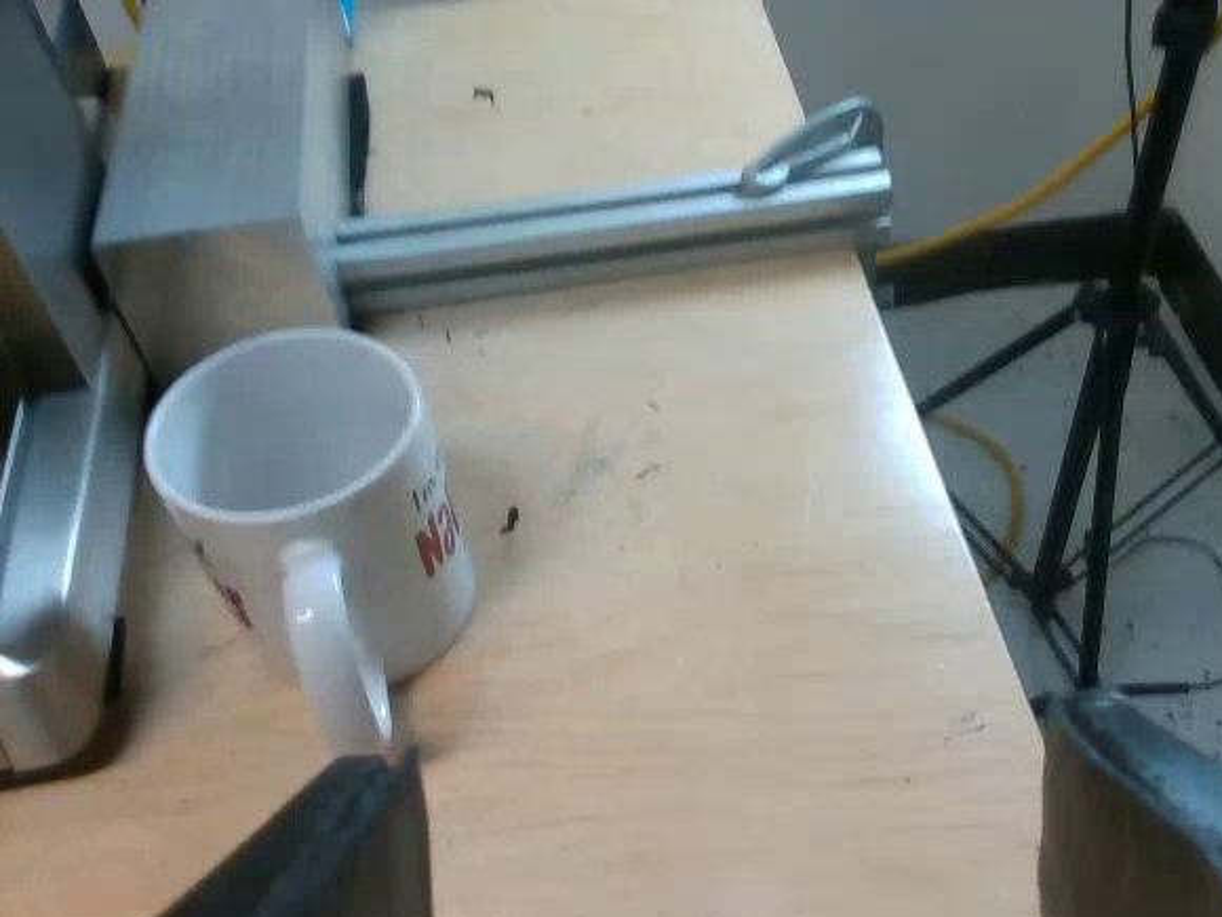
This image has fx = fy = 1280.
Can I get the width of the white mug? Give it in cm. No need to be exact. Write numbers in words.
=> Eight centimetres.
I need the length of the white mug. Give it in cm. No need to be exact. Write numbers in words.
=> Twelve centimetres.
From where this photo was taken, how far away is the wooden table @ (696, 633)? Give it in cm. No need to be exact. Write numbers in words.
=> Forty-four centimetres.
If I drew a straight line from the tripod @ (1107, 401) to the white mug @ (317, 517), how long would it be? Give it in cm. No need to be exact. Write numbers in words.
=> Eighty-six centimetres.
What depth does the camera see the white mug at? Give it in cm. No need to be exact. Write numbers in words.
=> Thirty-seven centimetres.
